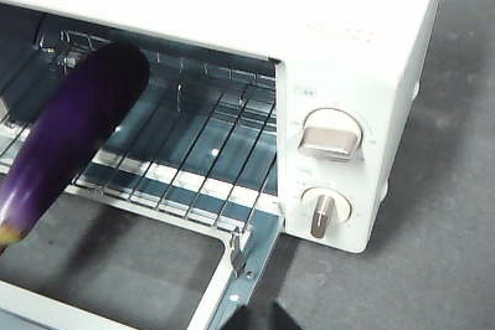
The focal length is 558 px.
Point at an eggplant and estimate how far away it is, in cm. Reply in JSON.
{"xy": [62, 145], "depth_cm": 42.2}
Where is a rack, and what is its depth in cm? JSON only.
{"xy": [186, 145], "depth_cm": 52.5}
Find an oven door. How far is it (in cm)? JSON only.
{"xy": [38, 288], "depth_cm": 45.2}
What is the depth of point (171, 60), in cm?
53.8
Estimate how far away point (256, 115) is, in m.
0.537
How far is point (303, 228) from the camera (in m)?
0.435
